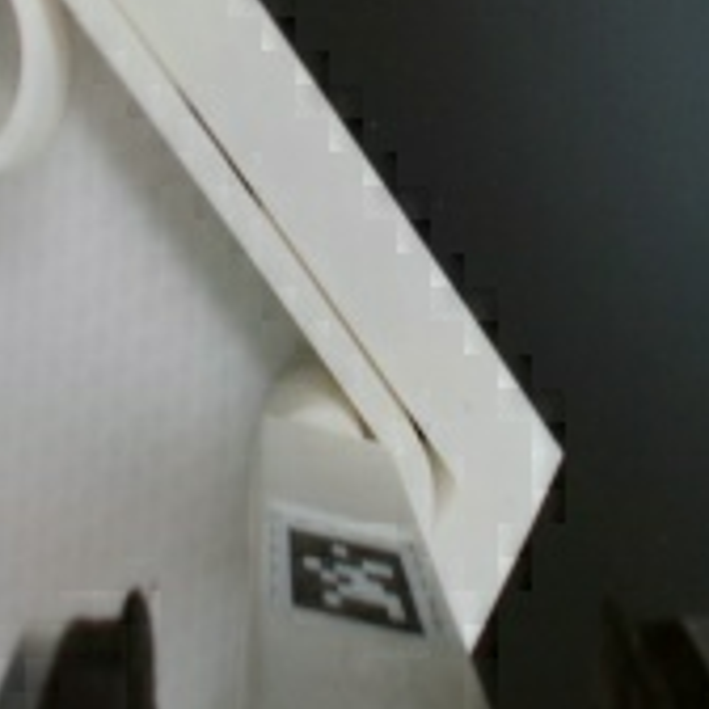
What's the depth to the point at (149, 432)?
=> Roughly 18.8 centimetres.
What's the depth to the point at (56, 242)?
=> Roughly 17.8 centimetres.
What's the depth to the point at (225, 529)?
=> Roughly 19.4 centimetres.
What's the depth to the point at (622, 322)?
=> Roughly 20.7 centimetres.
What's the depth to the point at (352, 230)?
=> Roughly 16.4 centimetres.
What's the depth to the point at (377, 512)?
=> Roughly 13.2 centimetres.
